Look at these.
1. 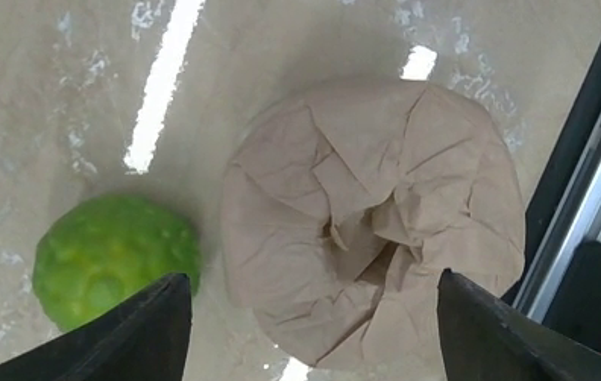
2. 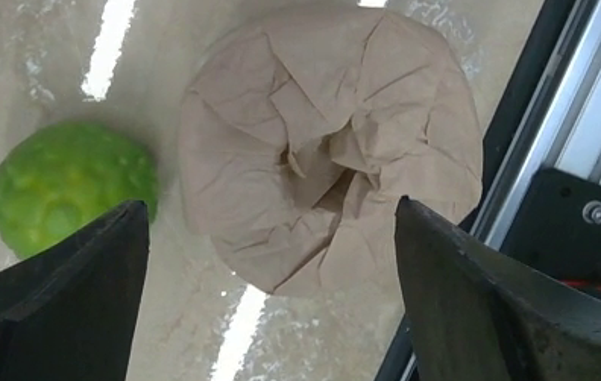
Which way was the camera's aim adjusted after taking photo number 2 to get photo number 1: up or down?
Up
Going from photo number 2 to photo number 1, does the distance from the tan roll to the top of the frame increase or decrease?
Increase
